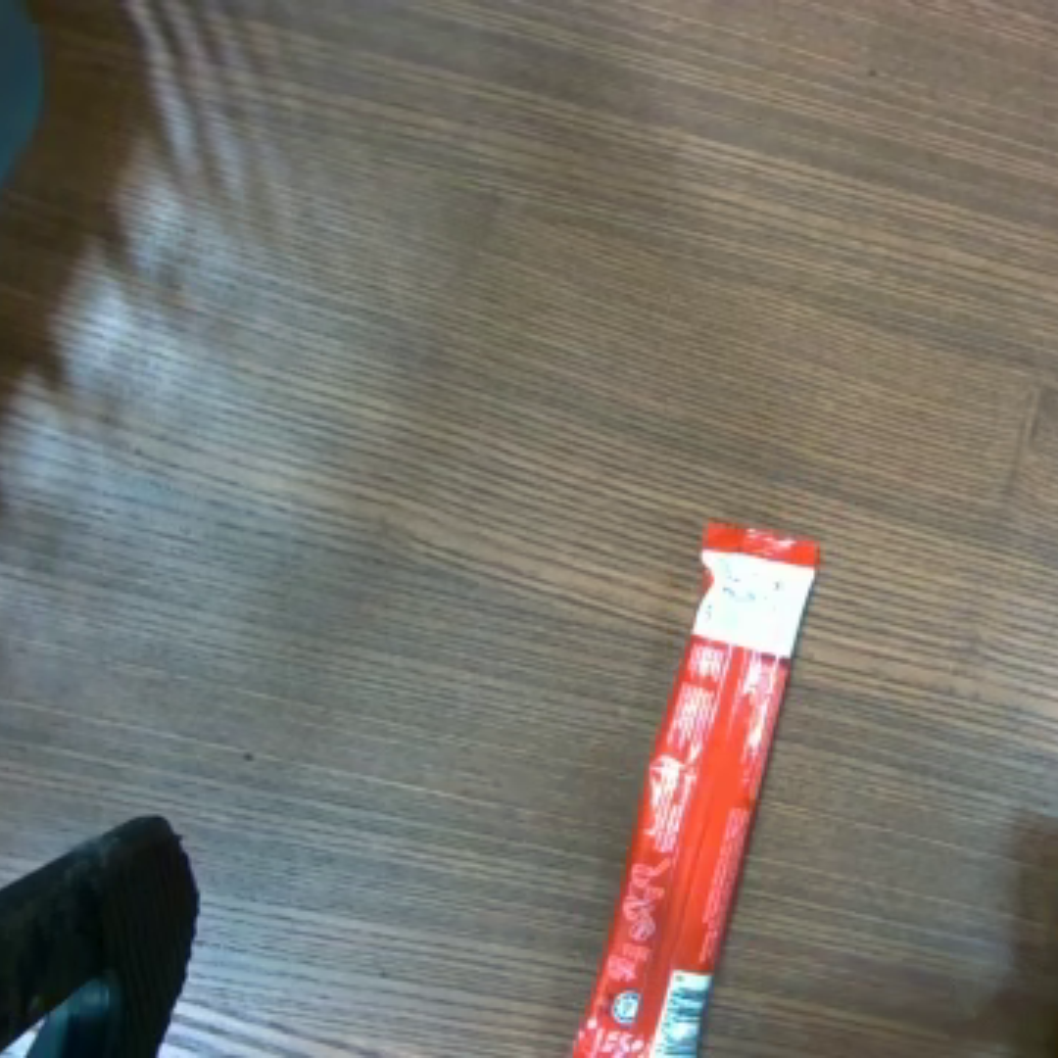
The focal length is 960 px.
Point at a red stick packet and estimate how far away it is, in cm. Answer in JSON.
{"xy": [762, 568], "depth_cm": 25.3}
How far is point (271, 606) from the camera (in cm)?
24.5
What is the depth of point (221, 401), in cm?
24.8
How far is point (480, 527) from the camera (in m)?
0.25
